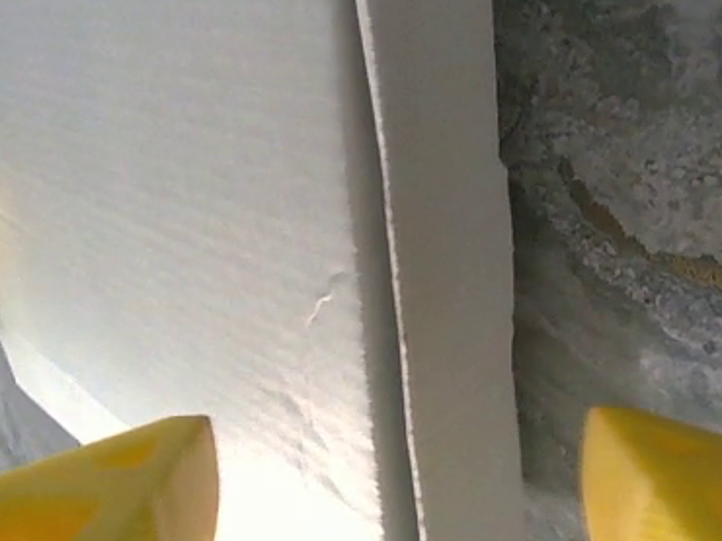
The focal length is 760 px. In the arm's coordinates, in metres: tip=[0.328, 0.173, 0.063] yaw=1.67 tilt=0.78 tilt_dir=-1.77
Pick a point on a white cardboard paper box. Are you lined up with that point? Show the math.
White cardboard paper box: at (209, 59)
Going straight down, the gripper lands at: (597, 317)
Offset right in the picture: about -0.048 m
Offset up in the picture: about 0.045 m
Picture right, in the arm's axes = (cos(yaw), sin(yaw)) = (cos(1.67), sin(1.67)) = (-0.099, 0.995)
Picture up, in the arm's axes = (-sin(yaw), cos(yaw)) = (-0.995, -0.099)
Move = offset right * picture right + offset up * picture up = -0.048 * (-0.099, 0.995) + 0.045 * (-0.995, -0.099) = (-0.040, -0.052) m
Target = tip + move = (0.328, 0.173) + (-0.040, -0.052) = (0.288, 0.121) m
Distance to move = sqrt((-0.040)^2 + (-0.052)^2) = 0.066 m
Lined up (within 0.02 m)? 0.066 >= 0.02, so no
